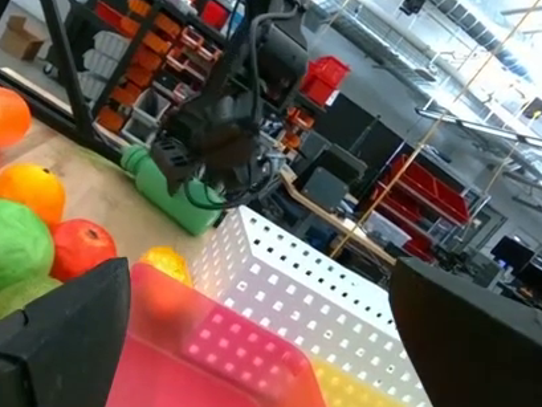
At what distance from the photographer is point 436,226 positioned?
16.439 ft

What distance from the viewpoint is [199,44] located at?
222.0 centimetres

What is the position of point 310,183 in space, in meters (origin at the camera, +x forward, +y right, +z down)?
(2.453, 0.212, -0.113)

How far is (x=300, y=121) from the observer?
238.9 cm

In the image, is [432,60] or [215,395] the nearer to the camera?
[215,395]

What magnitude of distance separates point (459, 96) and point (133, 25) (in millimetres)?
3538

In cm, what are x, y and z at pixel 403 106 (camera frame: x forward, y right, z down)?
(484.8, 141.4, -105.3)

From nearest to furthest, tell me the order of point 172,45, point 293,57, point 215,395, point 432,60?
point 215,395 → point 293,57 → point 172,45 → point 432,60

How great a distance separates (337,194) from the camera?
8.131ft

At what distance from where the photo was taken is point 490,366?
76 millimetres

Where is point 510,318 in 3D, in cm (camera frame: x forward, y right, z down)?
(7.5, 3.9, 1.9)

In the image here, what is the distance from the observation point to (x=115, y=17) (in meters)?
3.638

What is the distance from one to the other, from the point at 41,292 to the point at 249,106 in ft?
1.019

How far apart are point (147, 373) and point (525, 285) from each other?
5509 millimetres

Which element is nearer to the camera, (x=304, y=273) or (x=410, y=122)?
(x=304, y=273)

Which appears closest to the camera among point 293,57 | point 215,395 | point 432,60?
point 215,395

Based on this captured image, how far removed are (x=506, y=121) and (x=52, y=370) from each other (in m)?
5.365

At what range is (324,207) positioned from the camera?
8.142ft

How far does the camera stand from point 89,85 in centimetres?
256.8

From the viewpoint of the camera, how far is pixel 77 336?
0.071m

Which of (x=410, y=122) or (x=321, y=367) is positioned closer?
(x=321, y=367)

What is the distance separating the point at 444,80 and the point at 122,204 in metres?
4.773

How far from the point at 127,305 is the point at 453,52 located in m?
5.170
